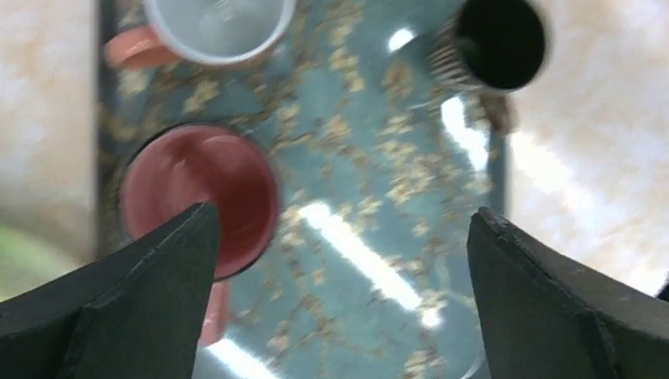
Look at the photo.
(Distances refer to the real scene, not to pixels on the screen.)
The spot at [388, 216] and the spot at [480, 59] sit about 0.14 meters from each other.
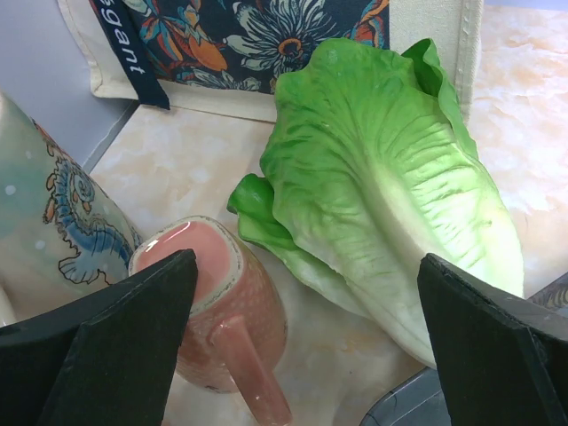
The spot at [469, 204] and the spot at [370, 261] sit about 0.05 meters from each other.
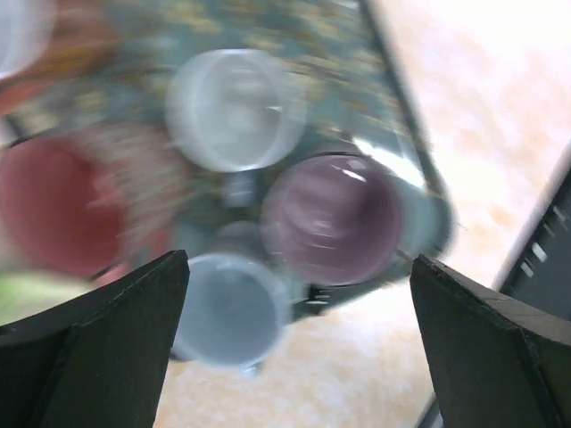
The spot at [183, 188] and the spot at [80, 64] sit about 0.11 meters from each other.
